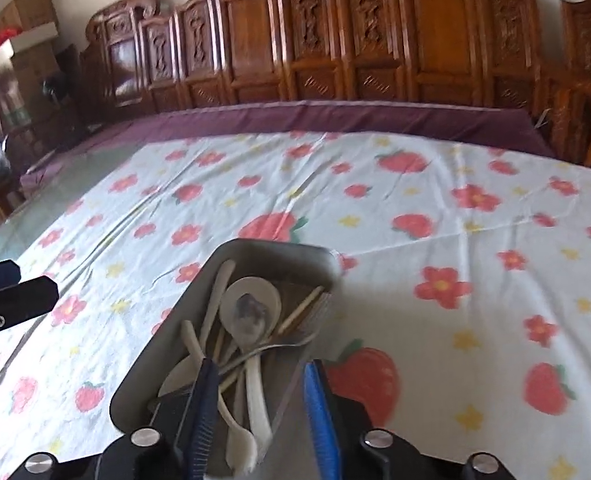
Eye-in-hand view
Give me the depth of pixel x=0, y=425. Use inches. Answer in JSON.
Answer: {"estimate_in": 9.5}
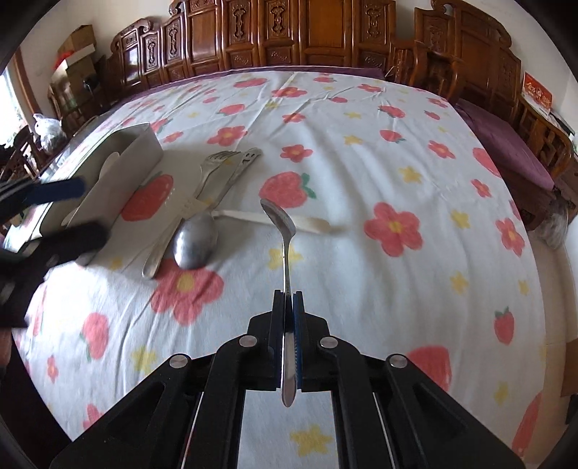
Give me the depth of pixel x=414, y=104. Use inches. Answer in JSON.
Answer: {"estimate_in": 13.0}
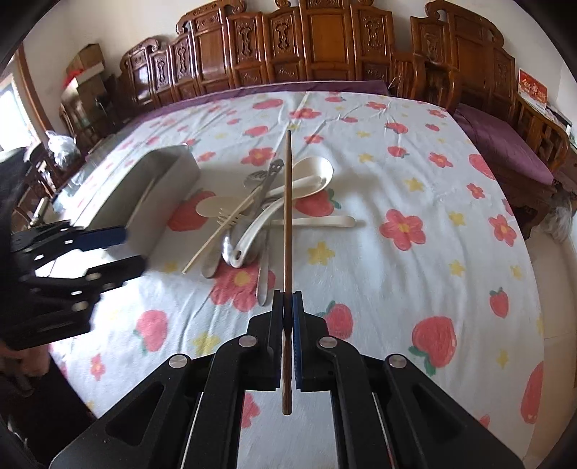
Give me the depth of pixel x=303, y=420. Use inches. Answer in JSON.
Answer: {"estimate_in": 5.2}
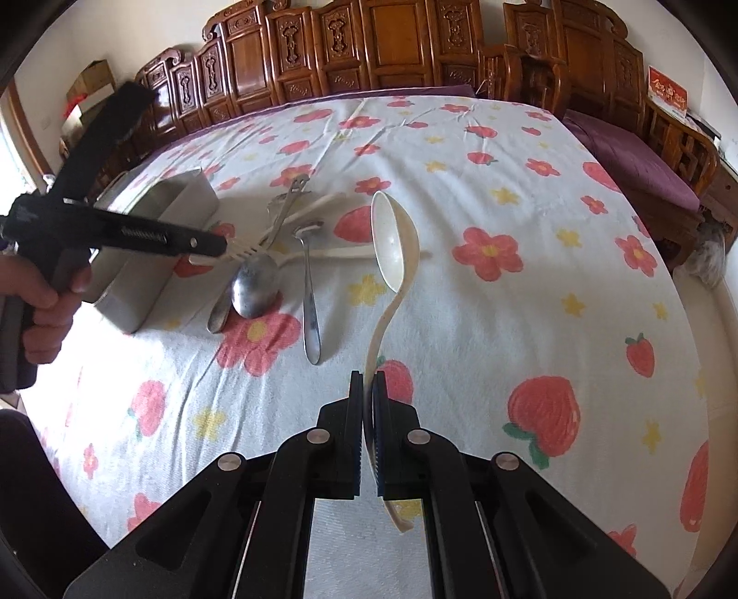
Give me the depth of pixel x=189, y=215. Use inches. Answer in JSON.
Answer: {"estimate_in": 10.2}
